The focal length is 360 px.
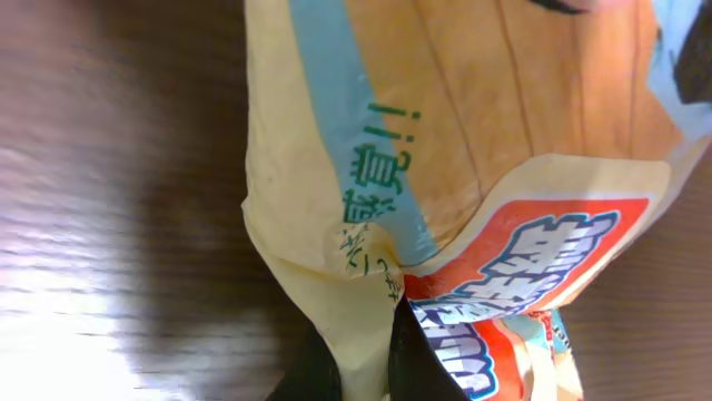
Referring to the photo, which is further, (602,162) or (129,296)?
(129,296)

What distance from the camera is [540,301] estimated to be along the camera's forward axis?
0.312 ft

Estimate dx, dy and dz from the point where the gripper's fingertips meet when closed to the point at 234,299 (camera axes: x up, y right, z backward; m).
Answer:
(0.007, -0.033, -0.005)

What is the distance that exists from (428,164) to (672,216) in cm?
18.2

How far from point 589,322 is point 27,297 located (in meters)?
0.200

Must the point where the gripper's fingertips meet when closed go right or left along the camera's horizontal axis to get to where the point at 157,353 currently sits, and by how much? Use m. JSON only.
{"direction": "left", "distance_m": 0.051}

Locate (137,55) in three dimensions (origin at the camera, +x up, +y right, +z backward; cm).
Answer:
(3.4, -5.1, -8.4)

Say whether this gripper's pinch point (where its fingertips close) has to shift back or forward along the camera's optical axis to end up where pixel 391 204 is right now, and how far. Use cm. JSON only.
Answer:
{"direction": "back", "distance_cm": 2.8}

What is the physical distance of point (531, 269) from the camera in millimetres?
82

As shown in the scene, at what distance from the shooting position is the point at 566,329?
15.5 cm

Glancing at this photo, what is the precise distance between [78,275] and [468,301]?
9.5 centimetres

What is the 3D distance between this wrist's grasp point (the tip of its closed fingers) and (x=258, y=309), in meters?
0.028

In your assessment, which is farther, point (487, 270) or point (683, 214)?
point (683, 214)

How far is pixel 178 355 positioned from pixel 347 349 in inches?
2.14

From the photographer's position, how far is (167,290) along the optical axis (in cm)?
9.3

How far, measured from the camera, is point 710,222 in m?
0.188

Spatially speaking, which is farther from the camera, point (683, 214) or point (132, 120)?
point (683, 214)

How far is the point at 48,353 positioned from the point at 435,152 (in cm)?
10.0

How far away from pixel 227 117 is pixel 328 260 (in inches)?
1.91

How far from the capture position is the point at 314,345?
0.225 feet

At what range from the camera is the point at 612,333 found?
168 millimetres

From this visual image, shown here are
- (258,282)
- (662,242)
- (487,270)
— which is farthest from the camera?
(662,242)

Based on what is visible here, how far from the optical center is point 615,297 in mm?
166

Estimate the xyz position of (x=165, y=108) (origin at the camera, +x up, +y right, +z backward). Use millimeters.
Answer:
(22, -46, -88)

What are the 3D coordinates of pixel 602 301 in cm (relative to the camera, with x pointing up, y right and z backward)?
(-4.6, 11.3, -16.2)

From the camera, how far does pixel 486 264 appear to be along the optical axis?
7.9 centimetres

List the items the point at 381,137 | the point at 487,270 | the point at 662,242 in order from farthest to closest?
the point at 662,242, the point at 487,270, the point at 381,137
